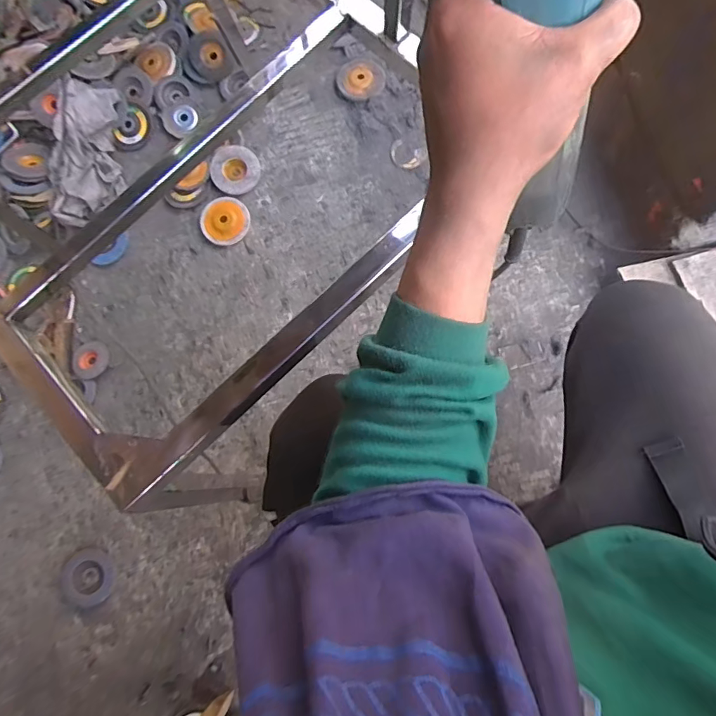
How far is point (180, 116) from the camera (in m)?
0.964
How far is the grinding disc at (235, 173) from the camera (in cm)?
92.5
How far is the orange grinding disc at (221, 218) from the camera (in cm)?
91.7
